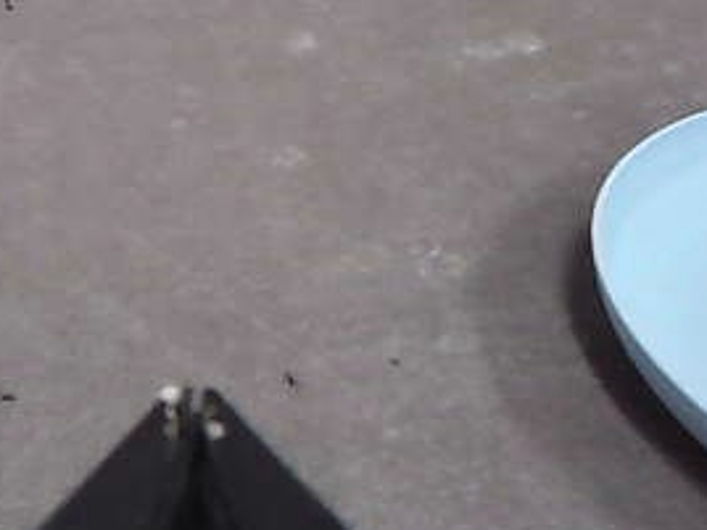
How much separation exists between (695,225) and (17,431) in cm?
20.4

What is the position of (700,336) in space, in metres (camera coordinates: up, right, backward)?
(-0.018, 0.090, -0.333)

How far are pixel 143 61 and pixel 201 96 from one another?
0.036m

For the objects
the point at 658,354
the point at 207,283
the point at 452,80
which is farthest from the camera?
the point at 452,80

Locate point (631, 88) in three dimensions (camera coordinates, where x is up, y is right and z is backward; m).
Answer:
(0.065, 0.101, -0.455)

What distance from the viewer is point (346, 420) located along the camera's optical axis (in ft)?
0.997

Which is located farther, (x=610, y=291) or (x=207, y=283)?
(x=207, y=283)

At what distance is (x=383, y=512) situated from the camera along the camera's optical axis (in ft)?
0.922

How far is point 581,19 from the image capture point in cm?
50.2

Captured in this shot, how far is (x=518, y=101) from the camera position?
17.45 inches

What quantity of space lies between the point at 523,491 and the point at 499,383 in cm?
3.7

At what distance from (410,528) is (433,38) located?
0.835ft

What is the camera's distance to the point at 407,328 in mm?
335

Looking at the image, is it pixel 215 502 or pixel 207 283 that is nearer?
pixel 215 502

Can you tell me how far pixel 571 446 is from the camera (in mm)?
303

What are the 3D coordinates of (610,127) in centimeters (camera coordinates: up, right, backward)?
(4.8, 8.8, -43.1)

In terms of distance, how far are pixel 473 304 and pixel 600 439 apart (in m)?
0.057

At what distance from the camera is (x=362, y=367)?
1.050 feet

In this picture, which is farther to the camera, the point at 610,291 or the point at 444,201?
the point at 444,201

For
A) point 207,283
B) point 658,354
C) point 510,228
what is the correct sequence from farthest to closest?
1. point 510,228
2. point 207,283
3. point 658,354

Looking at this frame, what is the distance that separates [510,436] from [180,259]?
109 mm

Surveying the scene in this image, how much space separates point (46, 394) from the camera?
0.302 meters

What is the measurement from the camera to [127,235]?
1.181ft
